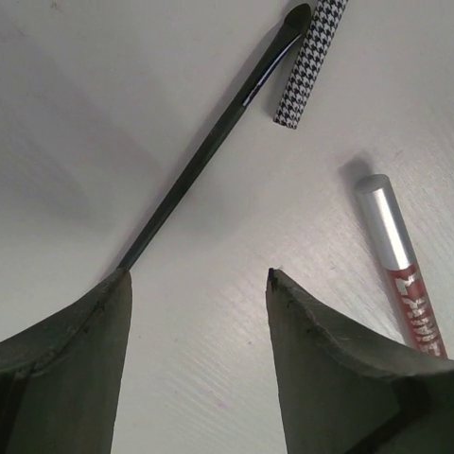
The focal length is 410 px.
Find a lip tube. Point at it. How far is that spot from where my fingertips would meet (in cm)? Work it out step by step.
Where the fingertips would meet: pixel (198, 277), depth ≈ 14.9 cm
Lip tube: pixel (376, 200), depth ≈ 15.4 cm
Ahead = object depth - fingertip depth = 15.4 - 14.9 = 0.5 cm
Right of the fingertips ≈ 6.8 cm
Down from the fingertips ≈ -2.8 cm
Distance = √(ahead² + right² + down²) = √(0.5² + 6.8² + (-2.8)²) = 7.4 cm
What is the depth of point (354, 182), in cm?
16.2
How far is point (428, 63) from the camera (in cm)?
14.6
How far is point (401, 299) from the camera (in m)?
0.18
